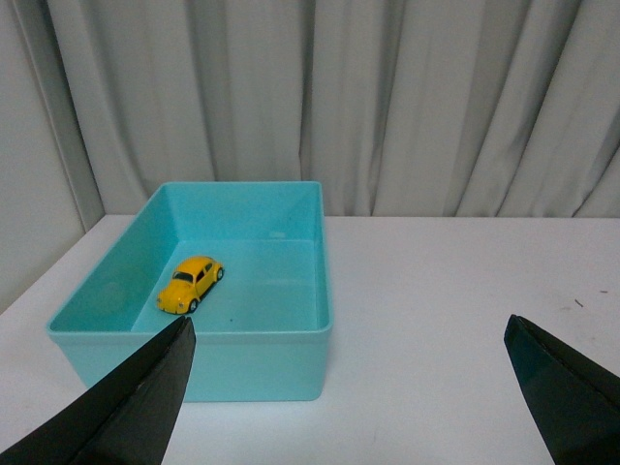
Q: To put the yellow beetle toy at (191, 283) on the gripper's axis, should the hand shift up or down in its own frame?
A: down
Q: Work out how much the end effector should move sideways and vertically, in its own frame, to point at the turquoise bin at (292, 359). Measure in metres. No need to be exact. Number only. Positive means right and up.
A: [-0.02, -0.19]
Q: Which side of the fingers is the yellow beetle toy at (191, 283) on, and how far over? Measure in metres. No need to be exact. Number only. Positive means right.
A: -0.15
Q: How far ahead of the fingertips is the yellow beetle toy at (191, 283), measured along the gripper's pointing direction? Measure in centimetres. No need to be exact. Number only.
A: 29
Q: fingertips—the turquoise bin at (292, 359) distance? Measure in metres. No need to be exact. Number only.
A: 0.25
